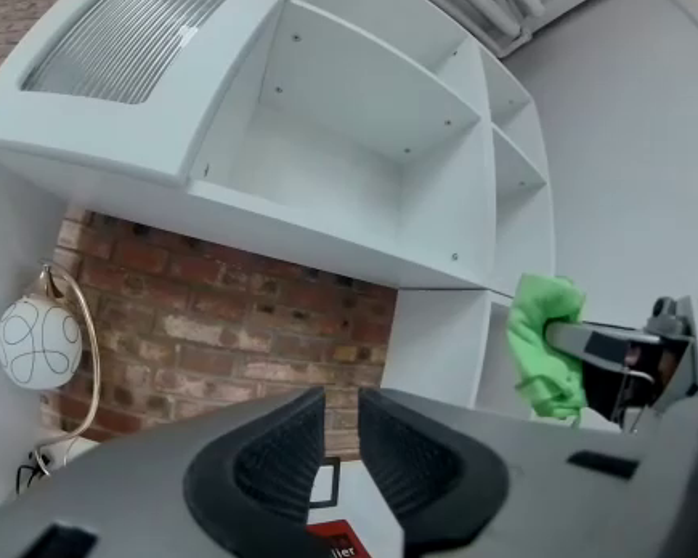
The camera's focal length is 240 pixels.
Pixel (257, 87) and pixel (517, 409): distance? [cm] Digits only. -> 87.8
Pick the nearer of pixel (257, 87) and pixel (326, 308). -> pixel (257, 87)
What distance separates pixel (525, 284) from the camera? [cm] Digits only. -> 20.4
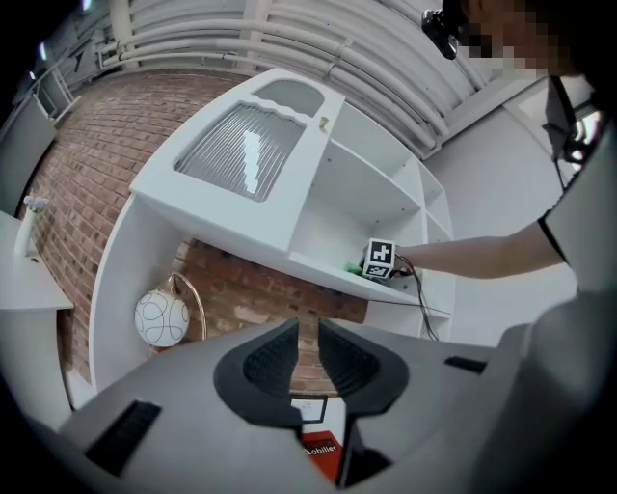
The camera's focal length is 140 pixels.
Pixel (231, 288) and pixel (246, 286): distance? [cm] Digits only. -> 5.1
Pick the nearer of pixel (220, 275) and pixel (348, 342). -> pixel (348, 342)
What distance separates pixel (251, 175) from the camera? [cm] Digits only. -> 22.7
